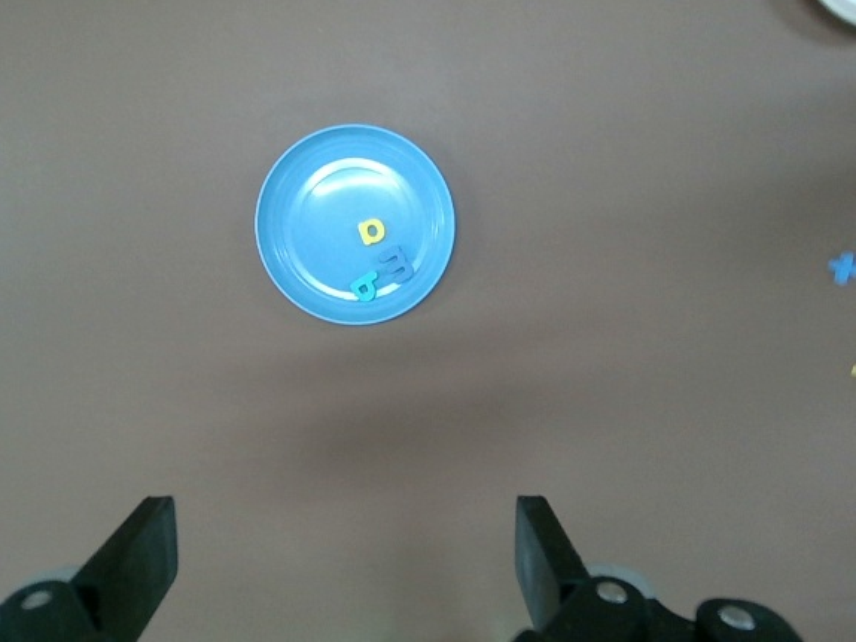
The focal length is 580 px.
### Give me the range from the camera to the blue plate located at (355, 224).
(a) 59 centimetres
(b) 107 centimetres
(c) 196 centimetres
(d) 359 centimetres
a

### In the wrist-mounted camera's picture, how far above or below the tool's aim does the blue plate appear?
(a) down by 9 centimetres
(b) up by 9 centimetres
b

